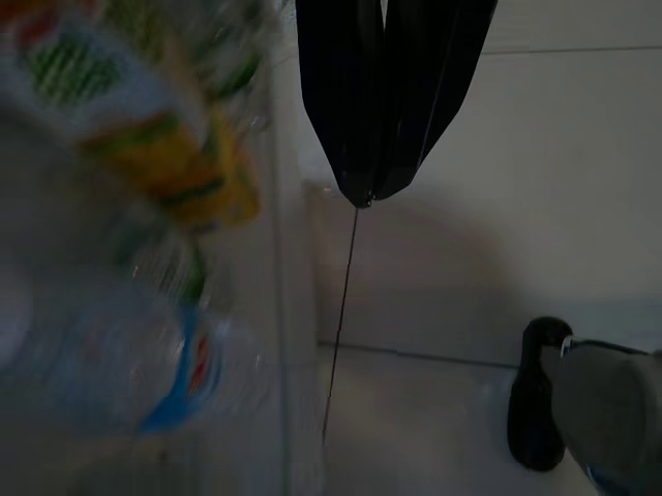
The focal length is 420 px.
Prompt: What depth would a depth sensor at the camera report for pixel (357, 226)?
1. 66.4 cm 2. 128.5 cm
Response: 1. 66.4 cm

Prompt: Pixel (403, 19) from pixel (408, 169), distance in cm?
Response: 2.8 cm

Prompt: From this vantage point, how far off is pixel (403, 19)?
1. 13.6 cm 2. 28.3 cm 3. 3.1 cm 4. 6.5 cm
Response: 4. 6.5 cm

